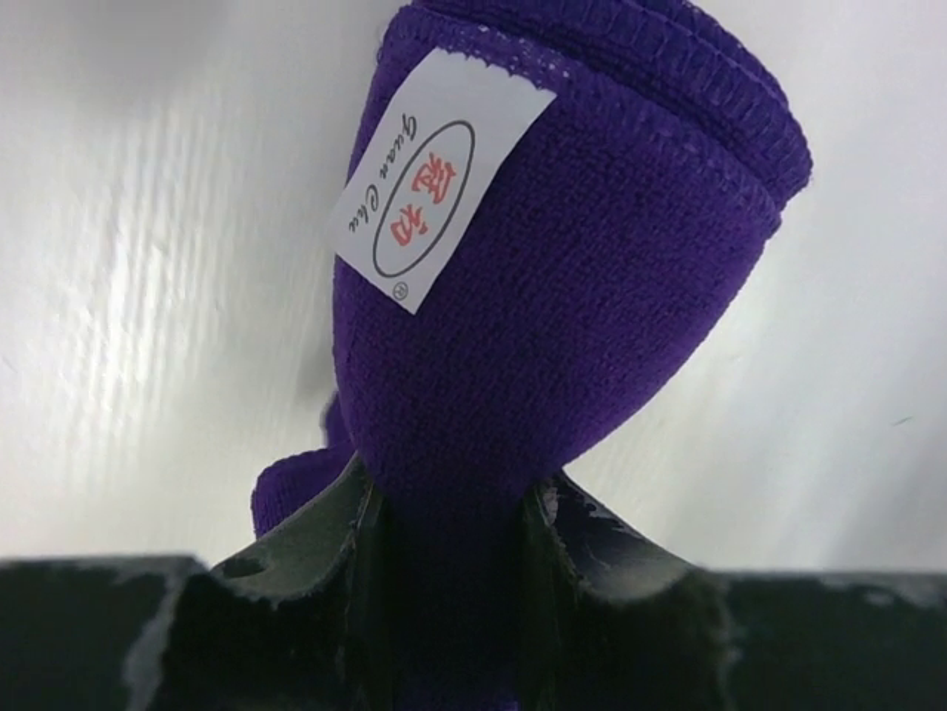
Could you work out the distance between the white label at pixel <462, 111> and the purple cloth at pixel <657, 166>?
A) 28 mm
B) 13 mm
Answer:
A
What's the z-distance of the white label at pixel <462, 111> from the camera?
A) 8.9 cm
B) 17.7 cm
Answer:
A
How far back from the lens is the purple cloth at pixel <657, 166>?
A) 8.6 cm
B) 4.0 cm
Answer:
A
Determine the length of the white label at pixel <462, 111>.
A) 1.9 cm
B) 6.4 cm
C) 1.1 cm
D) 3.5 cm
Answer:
D
